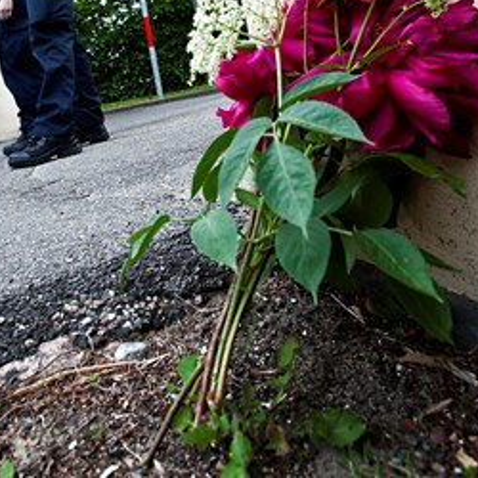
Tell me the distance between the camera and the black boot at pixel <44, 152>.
The camera is 3.34 m from the black boot at pixel <44, 152>.
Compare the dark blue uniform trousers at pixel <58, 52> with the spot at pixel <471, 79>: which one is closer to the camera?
The spot at pixel <471, 79> is closer.
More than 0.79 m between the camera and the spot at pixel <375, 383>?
yep
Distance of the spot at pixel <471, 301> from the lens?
It's about 1.26 m away.
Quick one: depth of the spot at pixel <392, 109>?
1.18 m, roughly.
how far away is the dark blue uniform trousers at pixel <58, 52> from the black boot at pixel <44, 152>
About 0.54 m, straight-line.
